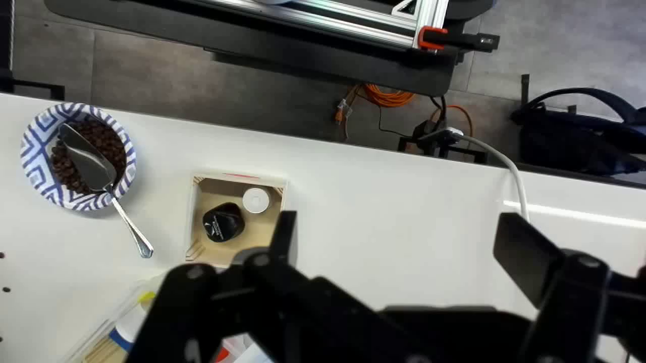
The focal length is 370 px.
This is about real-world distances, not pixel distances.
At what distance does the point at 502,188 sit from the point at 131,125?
589 millimetres

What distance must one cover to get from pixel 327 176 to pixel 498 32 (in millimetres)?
1248

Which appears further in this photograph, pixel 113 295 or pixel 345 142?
pixel 345 142

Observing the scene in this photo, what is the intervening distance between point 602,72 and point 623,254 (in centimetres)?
119.6

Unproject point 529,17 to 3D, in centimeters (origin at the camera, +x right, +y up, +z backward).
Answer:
(79.8, 64.6, -144.9)

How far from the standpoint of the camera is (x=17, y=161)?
0.551 metres

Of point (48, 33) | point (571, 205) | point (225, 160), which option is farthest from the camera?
point (48, 33)

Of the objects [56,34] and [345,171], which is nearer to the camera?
[345,171]

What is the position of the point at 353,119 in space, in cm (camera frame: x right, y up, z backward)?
(11.2, 25.4, -148.7)

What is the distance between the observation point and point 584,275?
0.352 ft

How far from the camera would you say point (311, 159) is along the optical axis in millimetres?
576

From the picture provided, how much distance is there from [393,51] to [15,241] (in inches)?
25.43

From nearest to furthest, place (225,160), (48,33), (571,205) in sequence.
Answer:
1. (225,160)
2. (571,205)
3. (48,33)

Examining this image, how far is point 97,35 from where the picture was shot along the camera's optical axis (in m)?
1.425

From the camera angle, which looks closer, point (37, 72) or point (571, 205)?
point (571, 205)

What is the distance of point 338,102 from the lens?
1485mm

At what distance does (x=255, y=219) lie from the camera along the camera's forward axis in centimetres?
57.2

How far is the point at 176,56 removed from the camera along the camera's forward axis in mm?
1438

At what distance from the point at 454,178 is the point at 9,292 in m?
0.725

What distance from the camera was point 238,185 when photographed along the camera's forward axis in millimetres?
563

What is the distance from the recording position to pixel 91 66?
4.719ft

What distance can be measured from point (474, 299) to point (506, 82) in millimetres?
1149

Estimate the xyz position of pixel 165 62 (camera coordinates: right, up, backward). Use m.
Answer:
(-0.621, 0.468, -1.440)
